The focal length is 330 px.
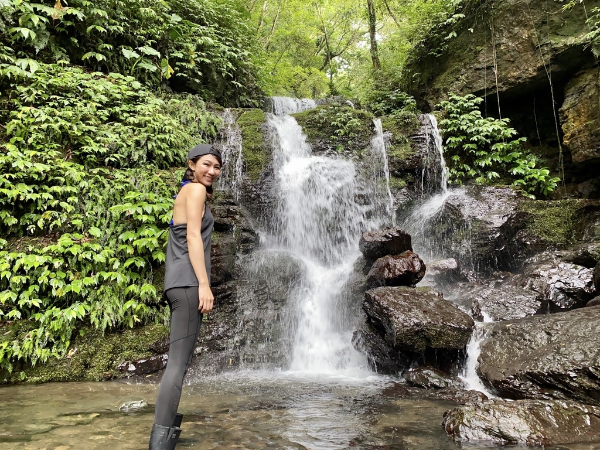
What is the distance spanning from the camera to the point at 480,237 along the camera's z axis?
741cm

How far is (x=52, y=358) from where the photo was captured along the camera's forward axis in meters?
4.46

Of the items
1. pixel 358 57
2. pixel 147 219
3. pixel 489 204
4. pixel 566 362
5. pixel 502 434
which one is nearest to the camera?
pixel 502 434

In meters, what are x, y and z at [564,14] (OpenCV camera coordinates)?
(6.82, -5.43, 8.49)

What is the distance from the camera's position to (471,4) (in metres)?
10.2

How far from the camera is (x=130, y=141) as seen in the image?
642 centimetres

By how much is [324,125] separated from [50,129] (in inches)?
281

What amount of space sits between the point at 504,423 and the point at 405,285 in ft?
10.6

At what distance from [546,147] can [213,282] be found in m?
10.3

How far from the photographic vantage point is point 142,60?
8.20 meters

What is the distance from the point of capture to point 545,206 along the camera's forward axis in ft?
24.5

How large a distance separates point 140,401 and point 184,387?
2.73 feet

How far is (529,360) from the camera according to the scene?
379cm

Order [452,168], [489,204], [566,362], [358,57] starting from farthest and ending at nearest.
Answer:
[358,57] > [452,168] > [489,204] > [566,362]

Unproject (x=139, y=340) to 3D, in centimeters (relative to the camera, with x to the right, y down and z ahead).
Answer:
(-242, 174, 497)

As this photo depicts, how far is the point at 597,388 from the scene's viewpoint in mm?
3271

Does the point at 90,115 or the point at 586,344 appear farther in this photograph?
the point at 90,115

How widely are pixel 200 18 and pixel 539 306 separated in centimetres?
1170

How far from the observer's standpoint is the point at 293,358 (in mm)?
5609

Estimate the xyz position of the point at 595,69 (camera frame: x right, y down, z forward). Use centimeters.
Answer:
(720, -379, 803)

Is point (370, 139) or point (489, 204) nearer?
point (489, 204)

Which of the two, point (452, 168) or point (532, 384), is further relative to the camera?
point (452, 168)

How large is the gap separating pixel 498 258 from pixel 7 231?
923 cm
